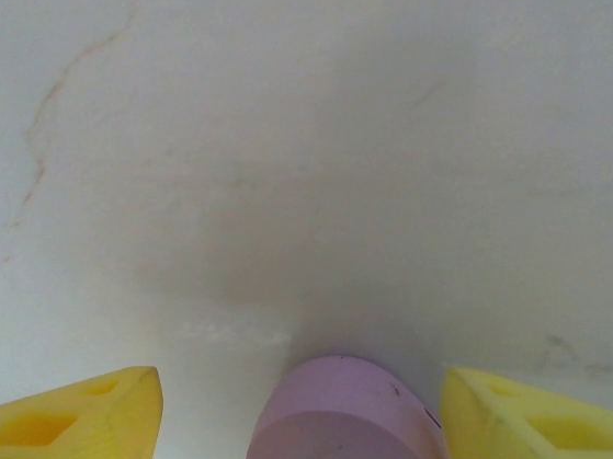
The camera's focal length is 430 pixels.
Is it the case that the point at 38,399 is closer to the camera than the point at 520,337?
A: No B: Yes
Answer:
B
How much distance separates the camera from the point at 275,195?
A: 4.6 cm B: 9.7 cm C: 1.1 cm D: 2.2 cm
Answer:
B
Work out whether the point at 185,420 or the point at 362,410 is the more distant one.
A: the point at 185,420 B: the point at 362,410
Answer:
A
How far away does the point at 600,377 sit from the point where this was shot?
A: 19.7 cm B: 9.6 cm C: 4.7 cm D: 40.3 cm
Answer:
B
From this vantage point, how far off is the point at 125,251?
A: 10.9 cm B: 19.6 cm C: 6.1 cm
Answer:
A
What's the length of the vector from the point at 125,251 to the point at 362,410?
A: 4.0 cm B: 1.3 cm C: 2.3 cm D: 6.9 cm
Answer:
D
